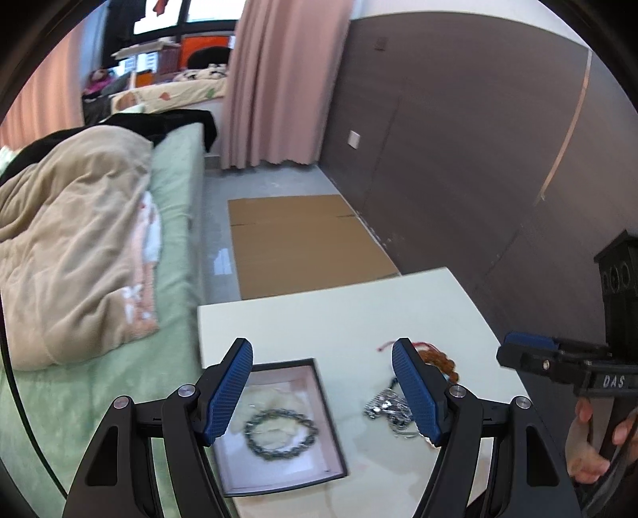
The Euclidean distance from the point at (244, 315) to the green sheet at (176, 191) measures 39.4 centimetres.
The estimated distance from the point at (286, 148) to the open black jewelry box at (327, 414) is 166.1 centimetres.
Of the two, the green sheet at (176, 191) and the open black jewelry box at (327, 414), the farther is the green sheet.
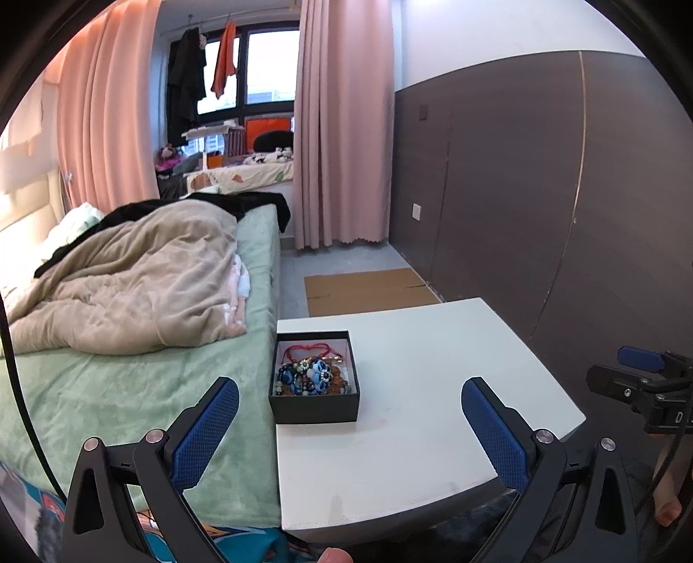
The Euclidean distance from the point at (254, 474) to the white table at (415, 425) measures 20.9 centimetres.
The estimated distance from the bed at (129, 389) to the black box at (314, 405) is 32.5 centimetres.
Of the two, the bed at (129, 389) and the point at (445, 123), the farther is the point at (445, 123).
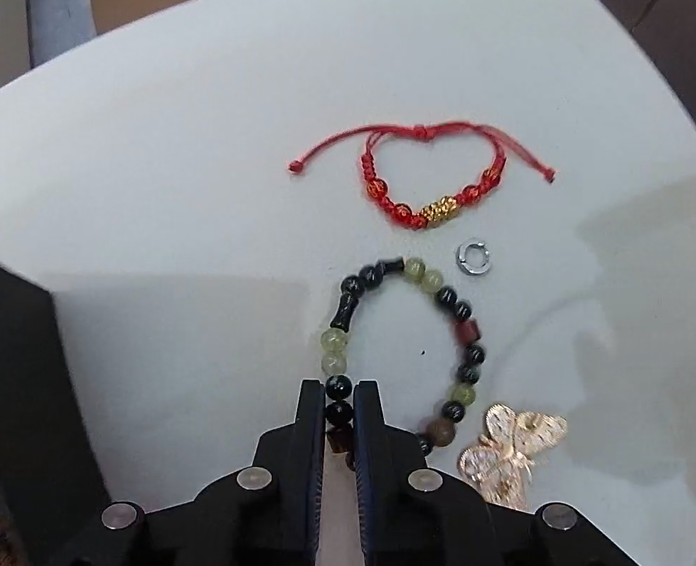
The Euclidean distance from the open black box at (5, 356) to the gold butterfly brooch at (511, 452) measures 16.1 centimetres.
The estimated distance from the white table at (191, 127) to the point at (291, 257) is 6.7 centimetres.
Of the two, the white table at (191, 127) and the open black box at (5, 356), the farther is the white table.
